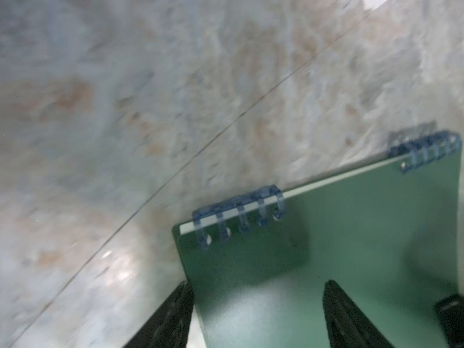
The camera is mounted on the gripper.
Q: Horizontal and vertical move so the jaws point at the cover near (x=344, y=235), in millimetres?
A: right: 52 mm, then up: 6 mm
Q: From the camera, how far is the cover near (x=344, y=235), in millimetres?
A: 117 mm
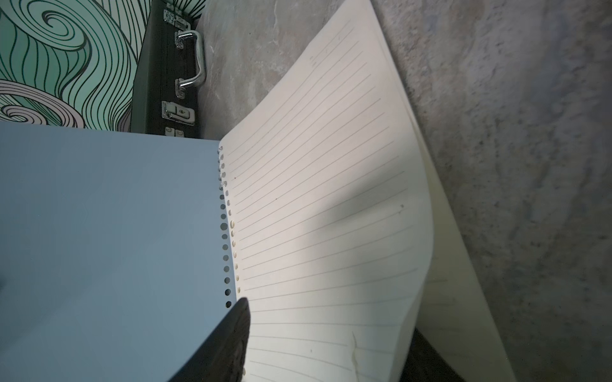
Q: Horizontal and vertical move so the jaws point at the top page near (x=324, y=215), in millimetres?
A: right: 7 mm, then up: 16 mm
Q: From the camera, how far is the top page near (x=324, y=215), in millimetres?
A: 130 mm
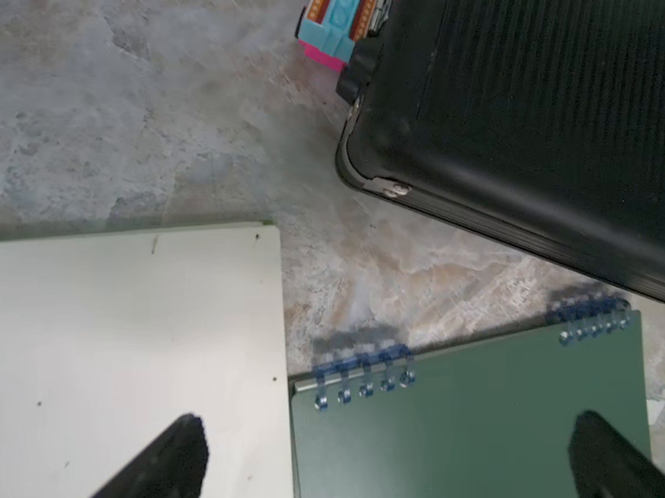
Q: From the camera, how far is the beige cover near (x=44, y=362), in millimetres?
A: 137 mm
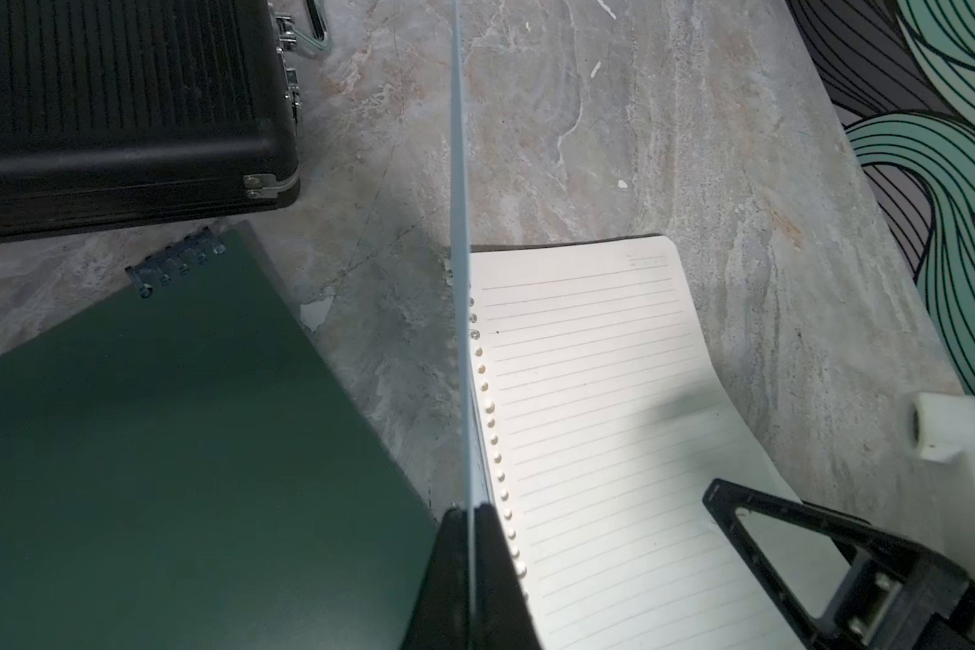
Q: From the camera, how far is the blue cover near (x=459, y=157), in millimetres?
A: 275 mm
